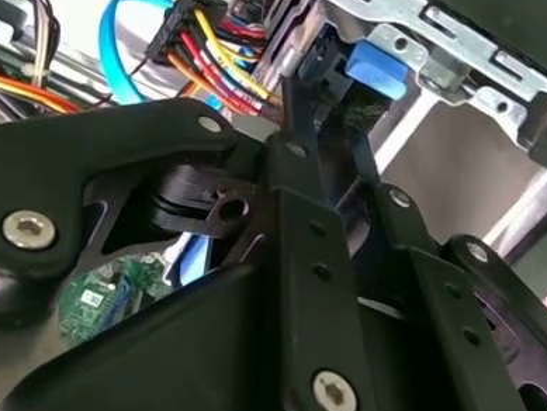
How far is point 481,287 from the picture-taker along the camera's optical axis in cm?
11.1

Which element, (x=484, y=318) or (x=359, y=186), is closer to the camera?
(x=484, y=318)

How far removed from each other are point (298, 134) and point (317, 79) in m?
0.039

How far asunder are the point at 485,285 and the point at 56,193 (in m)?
0.081

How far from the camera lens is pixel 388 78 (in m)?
0.147

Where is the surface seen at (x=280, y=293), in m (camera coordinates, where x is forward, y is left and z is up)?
(0.078, -0.001, -0.012)

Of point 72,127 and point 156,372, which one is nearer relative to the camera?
point 156,372

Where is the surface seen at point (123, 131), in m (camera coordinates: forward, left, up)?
(0.096, 0.026, 0.013)

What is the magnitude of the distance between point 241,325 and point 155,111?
47 millimetres

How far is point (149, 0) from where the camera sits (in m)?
0.180

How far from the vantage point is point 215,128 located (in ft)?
0.364

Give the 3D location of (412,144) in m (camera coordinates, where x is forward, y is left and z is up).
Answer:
(0.292, -0.073, 0.032)

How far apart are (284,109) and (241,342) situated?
0.078 metres

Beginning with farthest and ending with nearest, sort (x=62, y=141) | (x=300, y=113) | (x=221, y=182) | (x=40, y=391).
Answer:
1. (x=300, y=113)
2. (x=221, y=182)
3. (x=62, y=141)
4. (x=40, y=391)

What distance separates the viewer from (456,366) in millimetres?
79

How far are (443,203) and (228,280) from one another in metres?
0.172

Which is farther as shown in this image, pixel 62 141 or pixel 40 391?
pixel 62 141

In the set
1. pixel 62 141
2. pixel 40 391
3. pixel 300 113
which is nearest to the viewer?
pixel 40 391

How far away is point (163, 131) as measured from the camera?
0.102 metres

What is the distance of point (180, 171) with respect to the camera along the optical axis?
0.343 feet

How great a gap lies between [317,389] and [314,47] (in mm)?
114

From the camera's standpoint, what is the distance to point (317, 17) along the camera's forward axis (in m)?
0.159

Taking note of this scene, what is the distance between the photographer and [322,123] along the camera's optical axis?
15.9 centimetres
